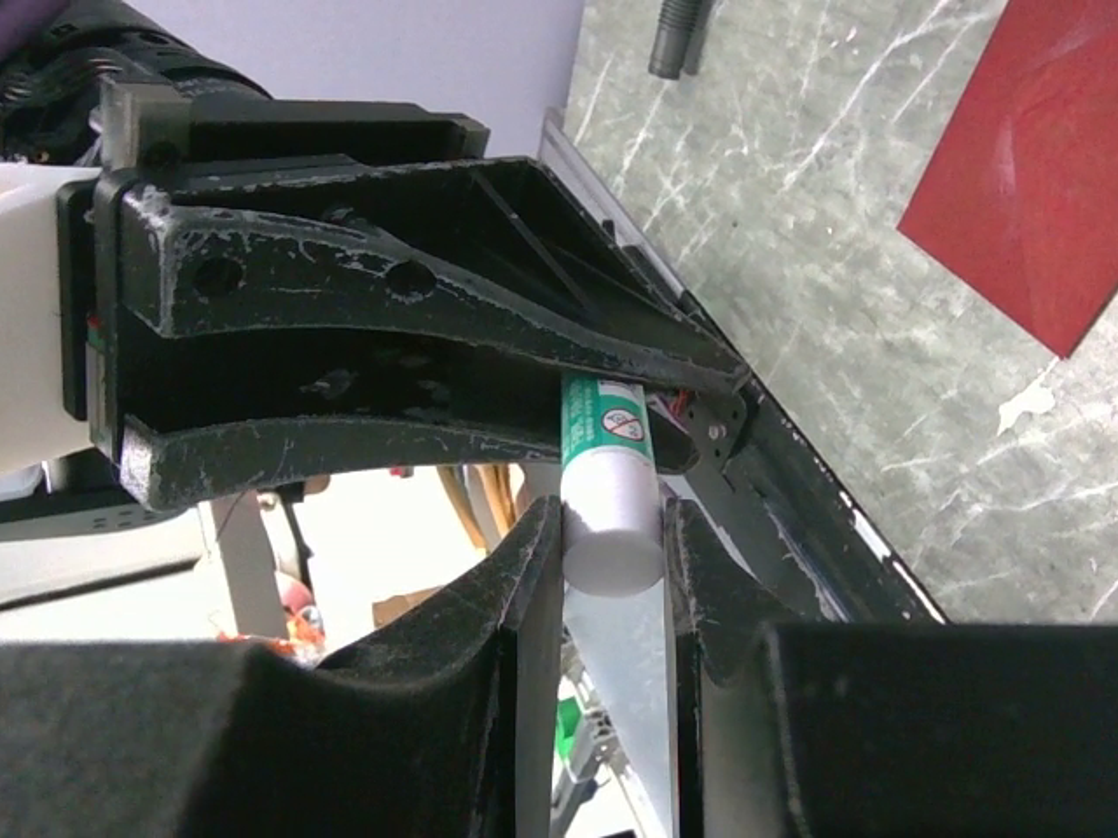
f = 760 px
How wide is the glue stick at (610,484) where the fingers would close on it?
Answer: Around 1.8 centimeters across.
